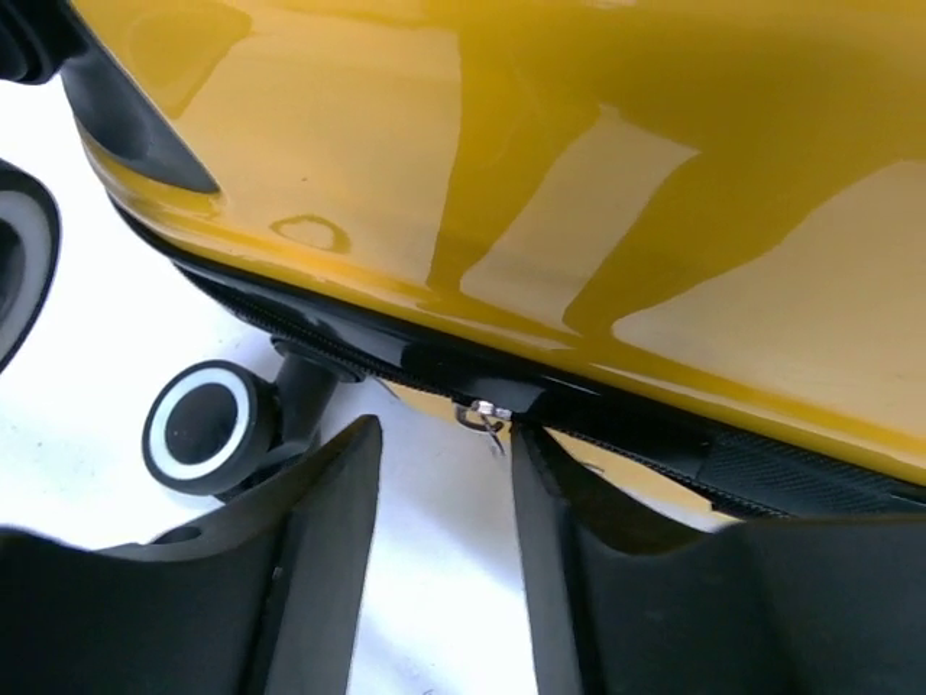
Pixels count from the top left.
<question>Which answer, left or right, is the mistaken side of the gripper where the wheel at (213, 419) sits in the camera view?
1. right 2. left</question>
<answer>1</answer>
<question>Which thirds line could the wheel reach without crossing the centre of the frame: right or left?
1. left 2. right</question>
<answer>1</answer>
